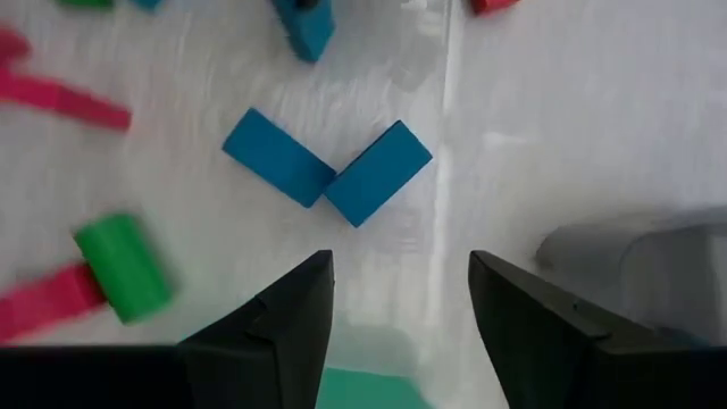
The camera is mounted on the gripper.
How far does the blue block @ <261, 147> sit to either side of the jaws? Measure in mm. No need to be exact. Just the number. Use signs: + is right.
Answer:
-71
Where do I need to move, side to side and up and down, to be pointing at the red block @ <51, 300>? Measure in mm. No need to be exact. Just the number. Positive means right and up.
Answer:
[-195, -72]
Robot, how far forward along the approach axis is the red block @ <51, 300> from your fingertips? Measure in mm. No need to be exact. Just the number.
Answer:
85
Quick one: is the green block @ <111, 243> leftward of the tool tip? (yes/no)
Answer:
yes
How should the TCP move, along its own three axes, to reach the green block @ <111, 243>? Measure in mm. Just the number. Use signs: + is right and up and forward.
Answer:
[-153, -37, 89]
